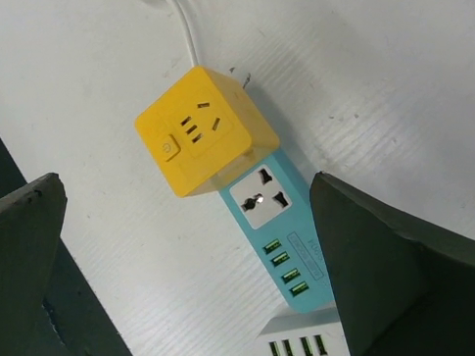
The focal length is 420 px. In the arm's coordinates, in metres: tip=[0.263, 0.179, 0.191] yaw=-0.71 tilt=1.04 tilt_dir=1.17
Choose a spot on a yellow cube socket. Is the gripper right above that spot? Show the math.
Yellow cube socket: at (208, 134)
Where the gripper would land: (296, 174)
Offset right in the image ≈ -0.034 m
Offset up in the image ≈ 0.024 m
Image right, in the arm's axes = (cos(yaw), sin(yaw)) = (cos(-0.71), sin(-0.71)) = (0.758, -0.652)
Image up, in the arm's axes = (-sin(yaw), cos(yaw)) = (0.652, 0.758)
Move = offset right × image right + offset up × image up = -0.034 × (0.758, -0.652) + 0.024 × (0.652, 0.758) = (-0.010, 0.040) m
Target = tip + move = (0.263, 0.179) + (-0.010, 0.040) = (0.253, 0.219) m
Length of the move = √((-0.010)² + 0.040²) = 0.041 m
Lined up (within 0.02 m)? 0.041 ≥ 0.02, so no
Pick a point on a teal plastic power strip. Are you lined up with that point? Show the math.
Teal plastic power strip: at (265, 196)
Where the gripper would land: (296, 174)
Offset right in the image ≈ -0.020 m
Offset up in the image ≈ -0.014 m
Image right, in the arm's axes = (cos(yaw), sin(yaw)) = (cos(-0.71), sin(-0.71)) = (0.758, -0.652)
Image up, in the arm's axes = (-sin(yaw), cos(yaw)) = (0.652, 0.758)
Move = offset right × image right + offset up × image up = -0.020 × (0.758, -0.652) + (-0.014) × (0.652, 0.758) = (-0.024, 0.002) m
Target = tip + move = (0.263, 0.179) + (-0.024, 0.002) = (0.239, 0.181) m
Length of the move = √((-0.024)² + 0.002²) = 0.024 m
Lined up (within 0.02 m)? 0.024 ≥ 0.02, so no
